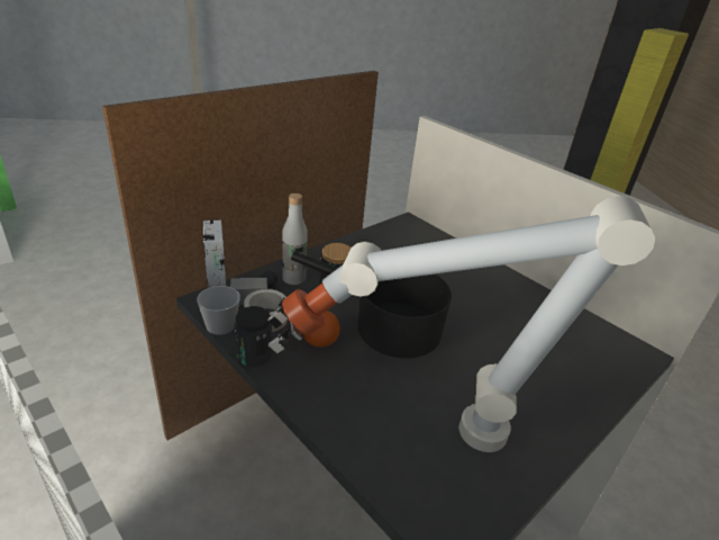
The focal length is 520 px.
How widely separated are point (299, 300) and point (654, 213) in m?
0.80

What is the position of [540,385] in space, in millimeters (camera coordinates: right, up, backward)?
(380, -241, -1089)

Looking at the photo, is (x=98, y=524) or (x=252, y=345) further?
(x=252, y=345)

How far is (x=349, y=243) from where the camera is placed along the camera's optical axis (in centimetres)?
150.0

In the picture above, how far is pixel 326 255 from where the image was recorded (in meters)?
1.25

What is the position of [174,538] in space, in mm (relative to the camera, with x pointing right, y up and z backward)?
(-530, -769, -1491)

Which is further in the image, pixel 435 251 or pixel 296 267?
pixel 296 267

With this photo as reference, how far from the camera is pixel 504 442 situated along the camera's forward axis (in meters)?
0.94

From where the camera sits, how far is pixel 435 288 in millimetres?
1207

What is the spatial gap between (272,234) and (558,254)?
106.7cm

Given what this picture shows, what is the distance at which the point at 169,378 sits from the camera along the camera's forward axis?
163.1cm

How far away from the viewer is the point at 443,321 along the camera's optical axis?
3.657ft

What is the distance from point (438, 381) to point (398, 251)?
0.35 m

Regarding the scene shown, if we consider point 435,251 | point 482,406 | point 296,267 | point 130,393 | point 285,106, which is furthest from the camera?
point 130,393

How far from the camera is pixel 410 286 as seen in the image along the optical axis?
4.091ft

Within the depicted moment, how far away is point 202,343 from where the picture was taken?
1.66m

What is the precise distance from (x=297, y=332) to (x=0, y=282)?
6.972 feet
